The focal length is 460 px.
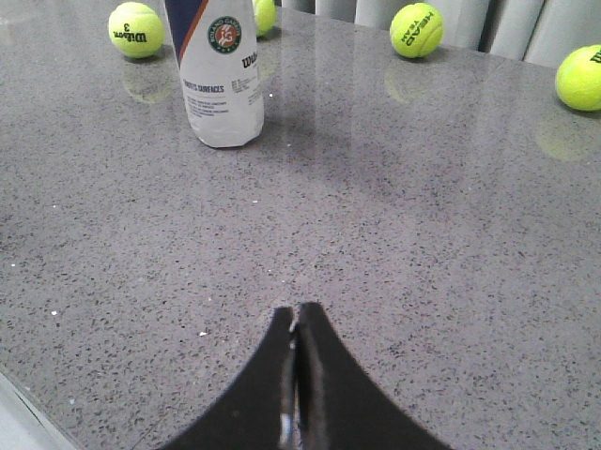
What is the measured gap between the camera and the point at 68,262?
13.33 inches

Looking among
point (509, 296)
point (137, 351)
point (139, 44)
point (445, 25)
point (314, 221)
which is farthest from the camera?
point (445, 25)

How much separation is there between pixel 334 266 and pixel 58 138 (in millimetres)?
317

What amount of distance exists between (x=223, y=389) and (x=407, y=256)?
161 millimetres

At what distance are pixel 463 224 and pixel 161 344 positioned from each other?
0.242 meters

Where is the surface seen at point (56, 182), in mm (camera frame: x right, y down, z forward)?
(-212, -28, 410)

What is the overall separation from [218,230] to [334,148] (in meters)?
0.153

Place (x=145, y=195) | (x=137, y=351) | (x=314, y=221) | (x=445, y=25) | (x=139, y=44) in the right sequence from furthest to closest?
(x=445, y=25) → (x=139, y=44) → (x=145, y=195) → (x=314, y=221) → (x=137, y=351)

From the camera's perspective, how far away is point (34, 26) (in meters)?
0.699

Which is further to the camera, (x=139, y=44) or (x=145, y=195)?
(x=139, y=44)

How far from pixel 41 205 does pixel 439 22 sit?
491 millimetres

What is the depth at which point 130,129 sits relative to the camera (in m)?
0.477

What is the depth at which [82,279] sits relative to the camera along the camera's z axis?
12.84 inches

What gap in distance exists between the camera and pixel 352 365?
8.5cm

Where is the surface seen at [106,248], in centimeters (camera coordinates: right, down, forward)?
(-14.3, 2.6, 34.8)

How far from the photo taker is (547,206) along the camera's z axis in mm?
386

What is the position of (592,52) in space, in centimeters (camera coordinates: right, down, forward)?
(30.0, -16.5, 47.4)

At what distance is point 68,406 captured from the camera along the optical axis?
25.8 cm

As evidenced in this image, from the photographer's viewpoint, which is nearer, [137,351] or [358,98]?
[137,351]

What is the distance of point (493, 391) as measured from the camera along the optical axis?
0.264 meters

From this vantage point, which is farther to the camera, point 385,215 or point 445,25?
point 445,25

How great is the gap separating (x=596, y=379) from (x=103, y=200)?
374 millimetres

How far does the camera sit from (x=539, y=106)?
515mm
